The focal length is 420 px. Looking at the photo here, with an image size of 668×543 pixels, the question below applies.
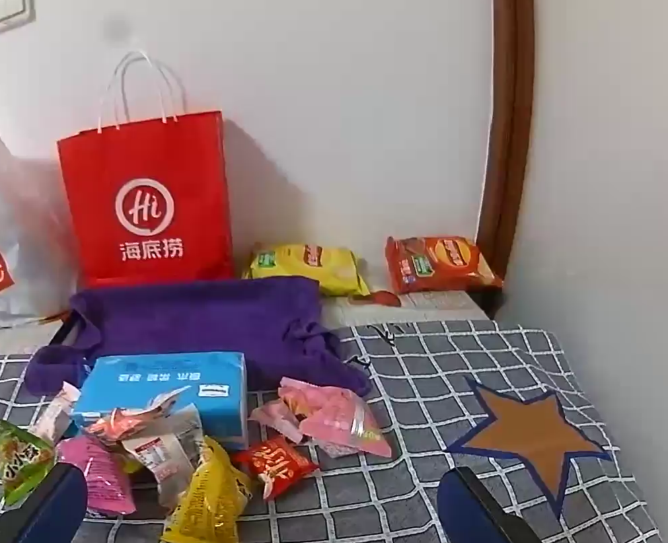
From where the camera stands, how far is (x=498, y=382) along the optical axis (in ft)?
1.50

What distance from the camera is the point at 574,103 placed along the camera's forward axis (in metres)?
0.51

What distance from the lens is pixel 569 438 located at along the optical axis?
0.36m

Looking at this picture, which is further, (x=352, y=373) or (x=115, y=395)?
(x=352, y=373)

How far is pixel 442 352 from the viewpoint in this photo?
507 mm

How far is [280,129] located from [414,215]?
0.28 meters

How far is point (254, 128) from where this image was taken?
2.026 feet

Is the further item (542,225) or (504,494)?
(542,225)

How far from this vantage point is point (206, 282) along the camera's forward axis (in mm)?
580

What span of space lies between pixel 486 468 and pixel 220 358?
27.1 centimetres

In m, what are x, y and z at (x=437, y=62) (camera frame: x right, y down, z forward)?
(0.183, -0.352, 0.620)

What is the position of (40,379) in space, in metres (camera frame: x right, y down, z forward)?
(-0.330, 0.111, 0.370)

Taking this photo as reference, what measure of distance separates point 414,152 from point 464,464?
1.684ft

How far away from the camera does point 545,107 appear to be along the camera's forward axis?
1.903 ft

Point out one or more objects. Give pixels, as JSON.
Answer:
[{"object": "blue tissue pack", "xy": [161, 384]}]

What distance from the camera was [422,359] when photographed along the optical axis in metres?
0.49

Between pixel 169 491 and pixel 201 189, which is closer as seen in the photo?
pixel 169 491

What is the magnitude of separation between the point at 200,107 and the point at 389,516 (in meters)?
0.59
